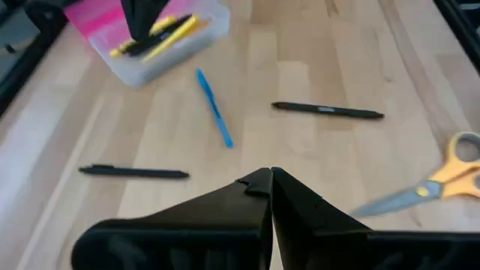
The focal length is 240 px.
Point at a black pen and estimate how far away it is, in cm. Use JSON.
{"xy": [361, 113], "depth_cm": 31.6}
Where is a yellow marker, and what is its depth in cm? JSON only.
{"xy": [178, 34], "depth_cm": 42.5}
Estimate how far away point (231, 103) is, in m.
0.352
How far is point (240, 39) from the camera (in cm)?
42.4
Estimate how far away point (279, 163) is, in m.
0.297
